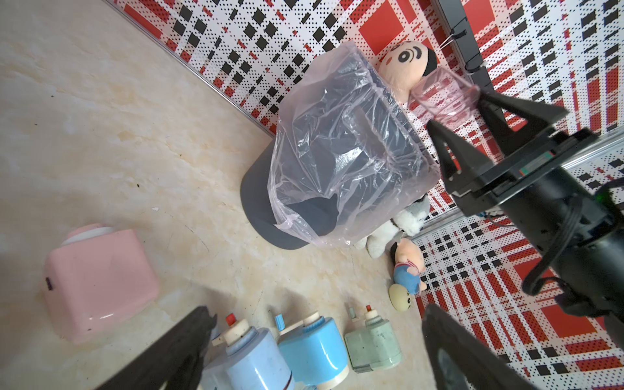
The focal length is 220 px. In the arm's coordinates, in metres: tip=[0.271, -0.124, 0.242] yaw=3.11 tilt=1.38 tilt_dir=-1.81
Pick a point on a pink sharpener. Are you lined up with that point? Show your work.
Pink sharpener: at (98, 280)
Going straight down, the gripper lands at: (136, 387)
Gap right in the image ≈ -0.074 m
Gap up in the image ≈ 0.045 m
Image right, in the arm's axes = (cos(yaw), sin(yaw)) = (cos(3.11), sin(3.11)) = (-1.000, 0.032)
Image up, in the arm's axes = (-sin(yaw), cos(yaw)) = (-0.032, -1.000)
Move = gap right * image right + gap up * image up = -0.074 * (-1.000, 0.032) + 0.045 * (-0.032, -1.000) = (0.073, -0.047) m
Goal = tip + move = (0.271, -0.124) + (0.073, -0.047) = (0.344, -0.171) m
Length of the move = sqrt(0.073^2 + (-0.047)^2) = 0.087 m
Lined up (within 0.02 m)? 0.087 >= 0.02, so no
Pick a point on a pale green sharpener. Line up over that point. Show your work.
Pale green sharpener: at (371, 341)
Going straight down, the gripper lands at: (136, 387)
Gap right in the image ≈ 0.316 m
Gap up in the image ≈ 0.083 m
Image right, in the arm's axes = (cos(yaw), sin(yaw)) = (cos(3.11), sin(3.11)) = (-1.000, 0.032)
Image up, in the arm's axes = (-sin(yaw), cos(yaw)) = (-0.032, -1.000)
Move = gap right * image right + gap up * image up = 0.316 * (-1.000, 0.032) + 0.083 * (-0.032, -1.000) = (-0.319, -0.073) m
Goal = tip + move = (0.271, -0.124) + (-0.319, -0.073) = (-0.048, -0.197) m
Length of the move = sqrt((-0.319)^2 + (-0.073)^2) = 0.327 m
Lined up before the move (within 0.02 m)? 0.327 >= 0.02, so no
